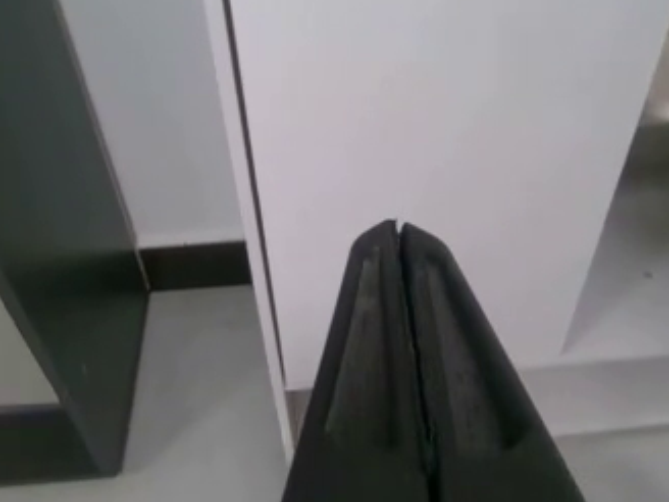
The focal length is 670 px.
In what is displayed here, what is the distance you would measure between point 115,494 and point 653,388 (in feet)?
1.826

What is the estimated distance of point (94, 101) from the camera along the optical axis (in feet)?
2.244

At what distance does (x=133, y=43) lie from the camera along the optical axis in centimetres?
64.5

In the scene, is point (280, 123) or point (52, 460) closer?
point (280, 123)

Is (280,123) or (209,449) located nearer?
(280,123)

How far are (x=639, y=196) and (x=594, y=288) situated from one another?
15.4 centimetres

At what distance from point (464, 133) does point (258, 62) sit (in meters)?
0.133

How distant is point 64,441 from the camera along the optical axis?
2.087 ft

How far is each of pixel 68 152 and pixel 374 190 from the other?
12.68 inches

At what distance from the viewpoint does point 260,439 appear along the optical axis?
2.264 feet

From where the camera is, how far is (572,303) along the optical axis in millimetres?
532

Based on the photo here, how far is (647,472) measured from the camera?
651 millimetres

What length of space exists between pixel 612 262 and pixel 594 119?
0.938 ft

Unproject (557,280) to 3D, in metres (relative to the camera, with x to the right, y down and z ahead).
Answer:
(0.172, 0.023, 0.514)

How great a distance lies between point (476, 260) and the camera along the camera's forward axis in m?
0.491

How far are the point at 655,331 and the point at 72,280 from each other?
526mm

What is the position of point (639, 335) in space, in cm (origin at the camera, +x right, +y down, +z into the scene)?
(27.5, 7.7, 59.7)

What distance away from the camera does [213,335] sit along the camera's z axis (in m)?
0.797

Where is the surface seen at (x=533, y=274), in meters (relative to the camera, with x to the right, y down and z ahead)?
(0.151, 0.018, 0.507)

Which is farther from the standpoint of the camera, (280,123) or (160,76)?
(160,76)

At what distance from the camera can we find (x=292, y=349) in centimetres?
54.2
